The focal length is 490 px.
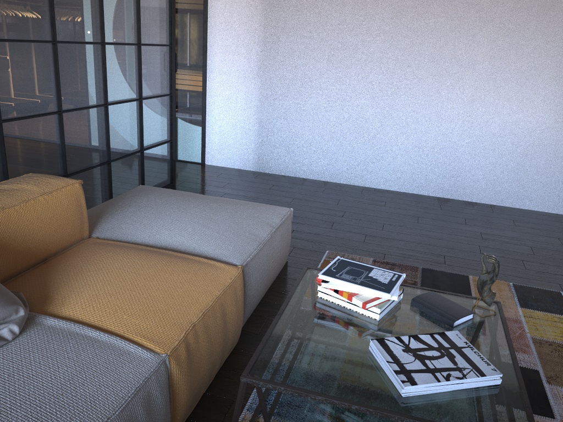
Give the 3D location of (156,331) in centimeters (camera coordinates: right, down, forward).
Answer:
(-40, 37, 155)

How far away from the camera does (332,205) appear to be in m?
4.13

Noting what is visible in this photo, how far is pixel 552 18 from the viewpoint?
3.93 metres

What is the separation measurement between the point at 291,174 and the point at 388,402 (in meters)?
3.79

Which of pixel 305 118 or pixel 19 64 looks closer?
pixel 19 64

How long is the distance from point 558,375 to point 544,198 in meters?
2.68

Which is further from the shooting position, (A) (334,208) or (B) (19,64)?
(A) (334,208)

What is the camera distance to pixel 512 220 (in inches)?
161

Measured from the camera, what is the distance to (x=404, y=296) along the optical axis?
1826 millimetres

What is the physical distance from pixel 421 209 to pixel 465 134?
82 centimetres

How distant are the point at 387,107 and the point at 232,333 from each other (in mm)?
3162

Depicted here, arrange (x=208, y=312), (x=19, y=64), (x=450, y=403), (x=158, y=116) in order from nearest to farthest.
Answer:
(x=450, y=403) < (x=208, y=312) < (x=19, y=64) < (x=158, y=116)

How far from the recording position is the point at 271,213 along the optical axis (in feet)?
9.01

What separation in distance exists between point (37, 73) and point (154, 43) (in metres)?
1.21

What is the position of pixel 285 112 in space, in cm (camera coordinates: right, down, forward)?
(3, -100, 477)

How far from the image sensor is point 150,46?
3547mm

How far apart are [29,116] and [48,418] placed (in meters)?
1.86

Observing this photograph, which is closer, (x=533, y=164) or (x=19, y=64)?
(x=19, y=64)

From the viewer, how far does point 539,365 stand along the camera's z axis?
2.15 m

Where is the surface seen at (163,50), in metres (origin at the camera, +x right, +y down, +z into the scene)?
(-0.90, -1.25, 3.73)

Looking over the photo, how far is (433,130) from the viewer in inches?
175

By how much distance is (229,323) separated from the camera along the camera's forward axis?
190 centimetres

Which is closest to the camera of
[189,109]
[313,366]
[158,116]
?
[313,366]
